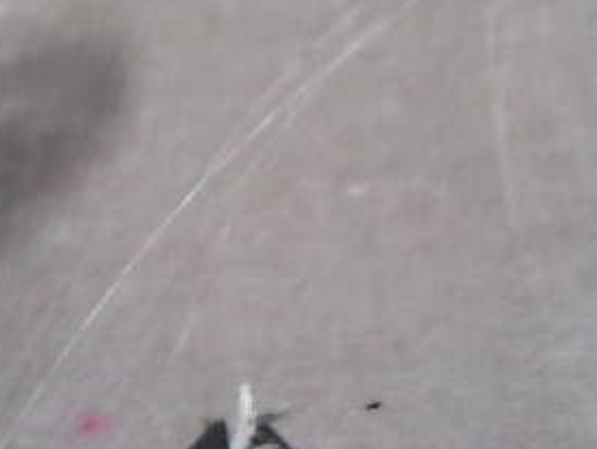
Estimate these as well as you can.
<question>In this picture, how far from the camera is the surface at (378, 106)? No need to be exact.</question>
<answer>The depth is 18 in.</answer>
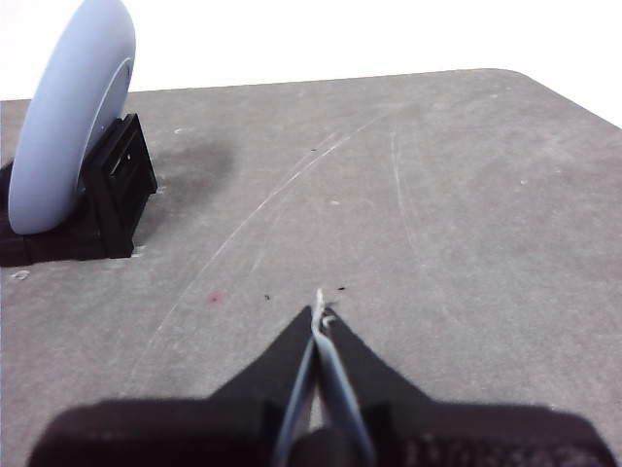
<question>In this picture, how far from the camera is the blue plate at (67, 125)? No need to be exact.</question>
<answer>The depth is 10 in.</answer>
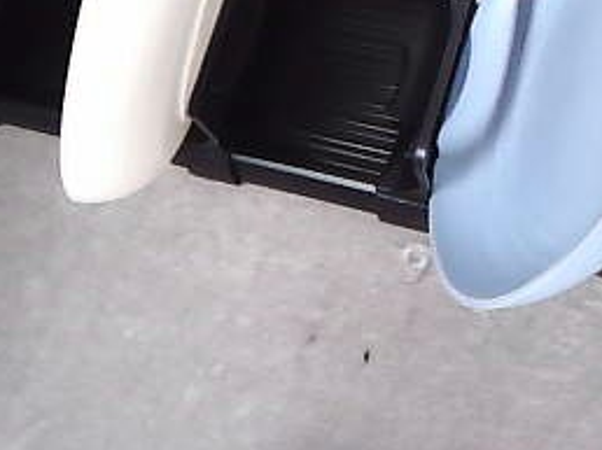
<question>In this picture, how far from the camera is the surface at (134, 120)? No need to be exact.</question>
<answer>The depth is 13 in.</answer>
